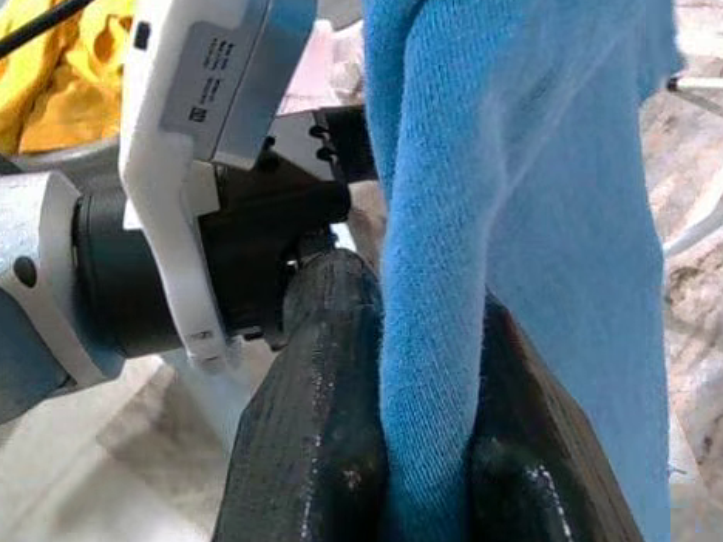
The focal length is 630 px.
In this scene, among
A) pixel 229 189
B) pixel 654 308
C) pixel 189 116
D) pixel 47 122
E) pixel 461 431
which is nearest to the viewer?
pixel 461 431

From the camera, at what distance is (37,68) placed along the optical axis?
0.56 m

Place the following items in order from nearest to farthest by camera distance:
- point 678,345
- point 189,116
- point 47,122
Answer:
point 189,116
point 47,122
point 678,345

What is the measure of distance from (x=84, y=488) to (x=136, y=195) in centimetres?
106.5

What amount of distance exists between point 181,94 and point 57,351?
87 mm

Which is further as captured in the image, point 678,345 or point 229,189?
point 678,345

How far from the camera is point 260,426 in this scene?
0.06m

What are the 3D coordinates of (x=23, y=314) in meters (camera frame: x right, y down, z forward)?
(-0.084, 0.011, 0.156)

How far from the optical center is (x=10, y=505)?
3.471 feet

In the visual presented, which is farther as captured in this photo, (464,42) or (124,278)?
(124,278)

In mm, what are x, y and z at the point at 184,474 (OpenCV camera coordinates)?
(-280, 321, 996)

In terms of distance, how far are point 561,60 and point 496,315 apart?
0.04 m

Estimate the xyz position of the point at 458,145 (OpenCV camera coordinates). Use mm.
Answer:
(10, -13, 66)

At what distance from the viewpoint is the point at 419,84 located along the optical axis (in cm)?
6.8

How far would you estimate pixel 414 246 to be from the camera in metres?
0.06

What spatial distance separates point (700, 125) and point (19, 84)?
42.44 inches

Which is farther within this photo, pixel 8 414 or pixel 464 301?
pixel 8 414

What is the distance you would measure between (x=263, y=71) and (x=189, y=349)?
0.08 meters

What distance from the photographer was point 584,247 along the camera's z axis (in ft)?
0.47

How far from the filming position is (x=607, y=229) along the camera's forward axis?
6.03 inches

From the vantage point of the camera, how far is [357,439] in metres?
0.06

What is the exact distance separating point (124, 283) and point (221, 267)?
3.0 centimetres

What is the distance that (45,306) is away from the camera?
0.15m
